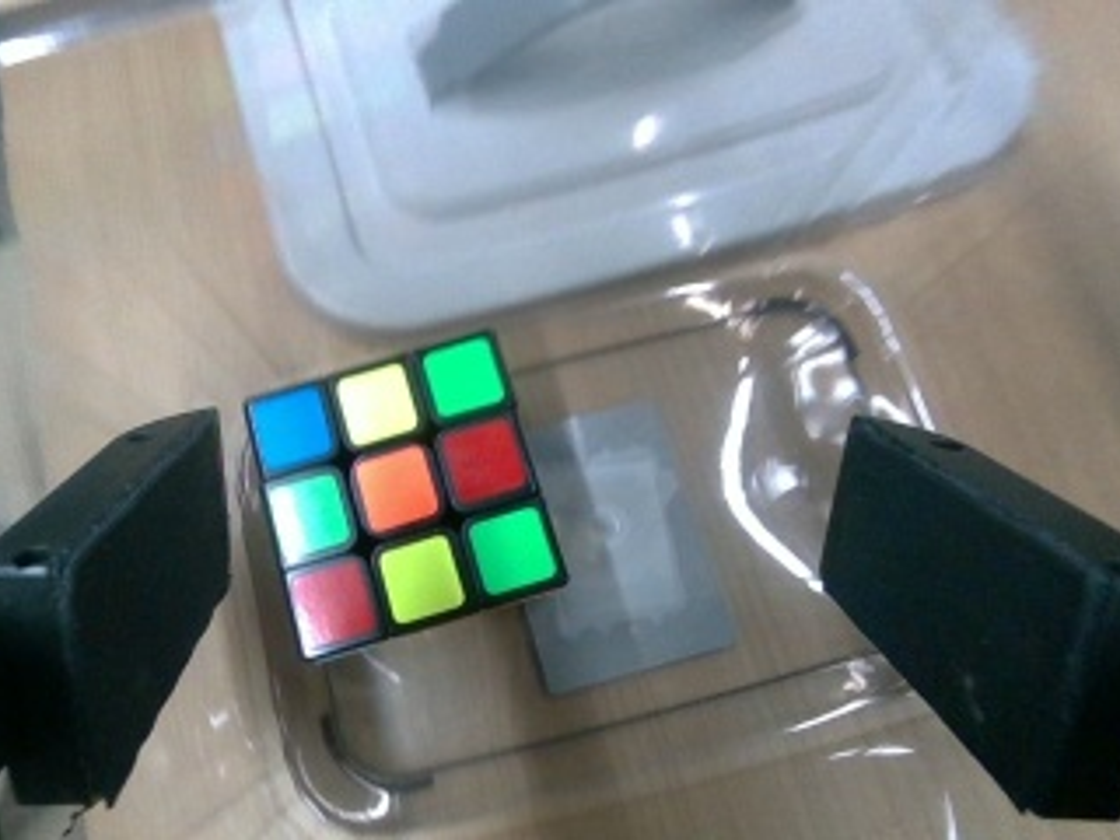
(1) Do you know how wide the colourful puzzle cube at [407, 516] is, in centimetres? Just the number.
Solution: 5.3
